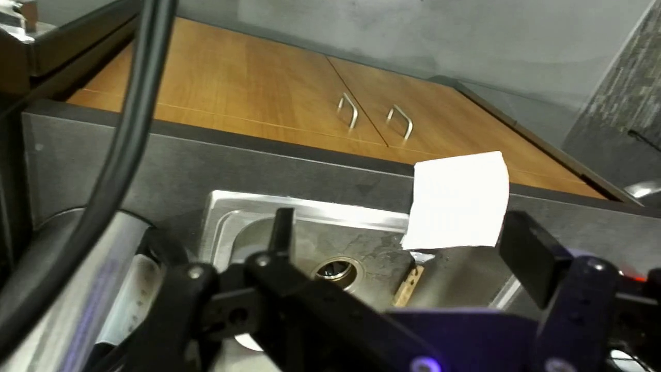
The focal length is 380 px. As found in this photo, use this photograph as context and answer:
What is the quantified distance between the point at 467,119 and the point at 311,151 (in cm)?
64.2

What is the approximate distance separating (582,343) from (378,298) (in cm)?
75.1

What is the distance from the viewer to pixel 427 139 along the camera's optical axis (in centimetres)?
74.2

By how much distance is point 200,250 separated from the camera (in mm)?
493

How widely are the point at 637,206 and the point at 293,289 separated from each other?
76.9 cm

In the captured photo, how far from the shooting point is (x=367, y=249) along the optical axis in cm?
71.4

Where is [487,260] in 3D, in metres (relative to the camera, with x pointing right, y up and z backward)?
(0.295, -0.139, -0.714)

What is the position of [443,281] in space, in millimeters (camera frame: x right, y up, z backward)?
(236, -199, -793)

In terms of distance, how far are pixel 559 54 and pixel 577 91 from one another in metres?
0.202

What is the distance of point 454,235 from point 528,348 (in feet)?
1.632

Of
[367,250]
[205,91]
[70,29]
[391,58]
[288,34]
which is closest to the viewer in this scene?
[70,29]

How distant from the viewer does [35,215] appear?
16.71 inches

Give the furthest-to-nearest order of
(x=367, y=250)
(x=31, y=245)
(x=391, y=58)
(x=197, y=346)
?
(x=391, y=58) > (x=367, y=250) > (x=31, y=245) > (x=197, y=346)

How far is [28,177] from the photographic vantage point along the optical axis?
0.400 metres

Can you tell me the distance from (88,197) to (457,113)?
85.9 centimetres

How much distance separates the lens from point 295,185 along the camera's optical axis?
0.463m

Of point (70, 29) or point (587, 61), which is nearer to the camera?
point (70, 29)

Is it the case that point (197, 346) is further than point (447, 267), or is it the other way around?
point (447, 267)

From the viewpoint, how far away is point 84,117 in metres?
0.387

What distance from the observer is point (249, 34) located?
3.780 ft

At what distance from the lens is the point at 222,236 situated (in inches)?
19.42

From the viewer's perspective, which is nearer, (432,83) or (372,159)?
(372,159)

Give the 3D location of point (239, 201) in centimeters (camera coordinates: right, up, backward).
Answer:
(-11.2, -1.9, -46.3)
